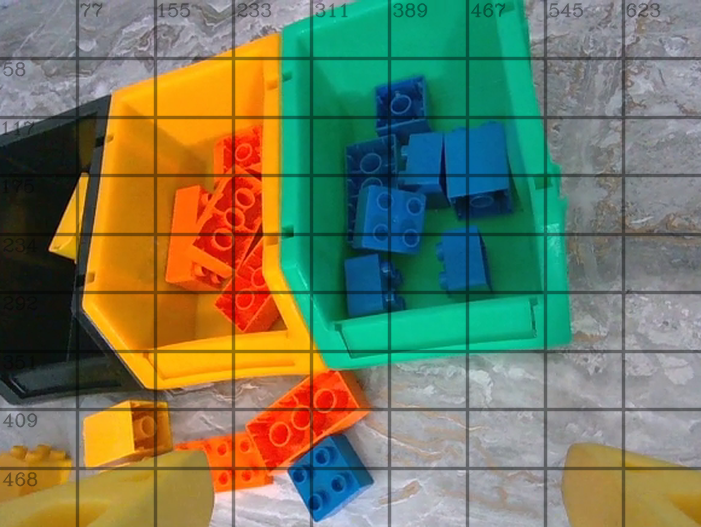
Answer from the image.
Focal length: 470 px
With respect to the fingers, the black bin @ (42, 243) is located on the left.
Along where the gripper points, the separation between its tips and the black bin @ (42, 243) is 26.3 cm.
